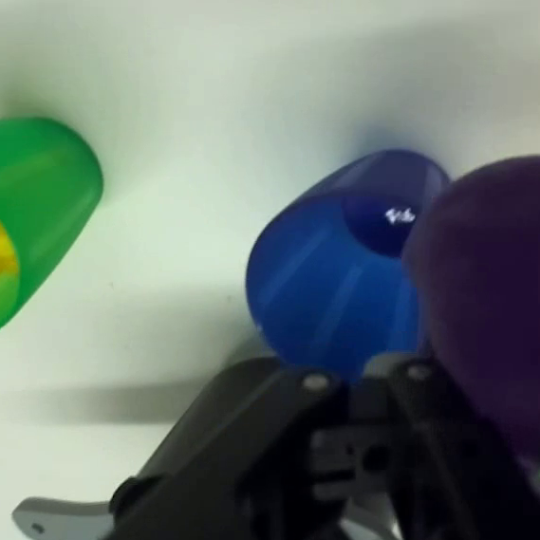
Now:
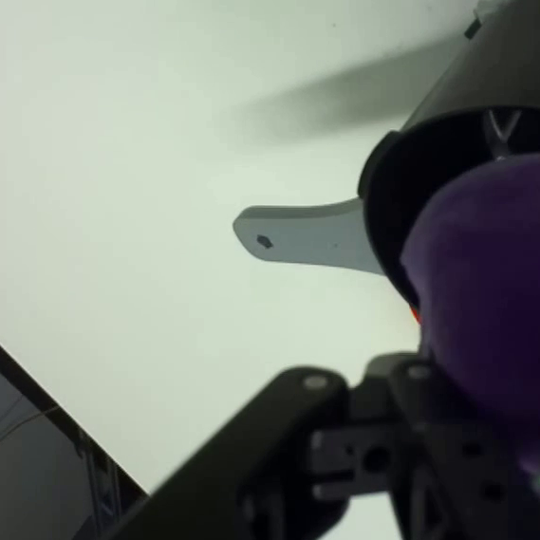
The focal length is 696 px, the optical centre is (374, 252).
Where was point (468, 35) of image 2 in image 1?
[221, 378]
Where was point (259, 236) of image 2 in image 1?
[34, 524]
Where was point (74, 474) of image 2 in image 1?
out of view
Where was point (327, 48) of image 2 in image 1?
[112, 358]
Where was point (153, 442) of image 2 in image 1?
out of view
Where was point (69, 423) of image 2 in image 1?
out of view
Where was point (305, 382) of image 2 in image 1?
on the gripper
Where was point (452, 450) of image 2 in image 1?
on the gripper
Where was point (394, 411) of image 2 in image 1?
on the gripper
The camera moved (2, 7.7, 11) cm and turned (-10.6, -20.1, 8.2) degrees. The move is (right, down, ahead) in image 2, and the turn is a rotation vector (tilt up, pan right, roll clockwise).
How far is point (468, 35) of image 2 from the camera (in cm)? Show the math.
In image 1: (221, 378)
Lens distortion: small
Corrected for the turn = (221, 378) rotated by (10.6, 20.1, -8.2) degrees = (478, 249)
Shift in y = 249 - 35 = 214 px
Pixels from centre = 249 - 252 = -3 px
Depth = (focal length × move down - pixels from centre × move ahead) / shift = (696 × 7.7 - (-3) × 11) / 214 = (5359.2 - (-33)) / 214 = 5392.2 / 214 = 25.2 cm
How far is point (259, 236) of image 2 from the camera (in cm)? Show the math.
In image 1: (34, 524)
Lens distortion: small
Corrected for the turn = (34, 524) rotated by (10.6, 20.1, -8.2) degrees = (338, 389)
Shift in y = 389 - 236 = 153 px
Pixels from centre = 389 - 252 = 137 px
Depth = (focal length × move down - pixels from centre × move ahead) / shift = (696 × 7.7 - 137 × 11) / 153 = (5359.2 - 1507) / 153 = 3852.2 / 153 = 25.2 cm
